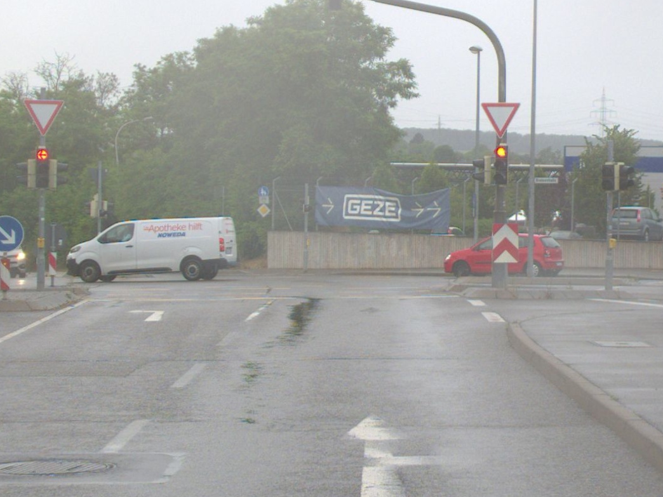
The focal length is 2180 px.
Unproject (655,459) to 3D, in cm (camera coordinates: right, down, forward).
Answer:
(194, 126, 1303)

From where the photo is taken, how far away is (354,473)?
41.4 ft

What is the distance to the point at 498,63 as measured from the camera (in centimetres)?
4156

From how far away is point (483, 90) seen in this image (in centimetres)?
4169

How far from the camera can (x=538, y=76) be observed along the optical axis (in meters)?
41.6

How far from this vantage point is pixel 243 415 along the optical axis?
1630cm

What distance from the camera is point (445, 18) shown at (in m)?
41.8

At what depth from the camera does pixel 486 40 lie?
136 feet

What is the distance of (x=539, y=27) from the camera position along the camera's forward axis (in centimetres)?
4152

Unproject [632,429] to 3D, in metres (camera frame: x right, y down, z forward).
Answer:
(2.00, 1.20, 14.42)

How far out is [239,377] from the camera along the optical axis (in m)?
19.7
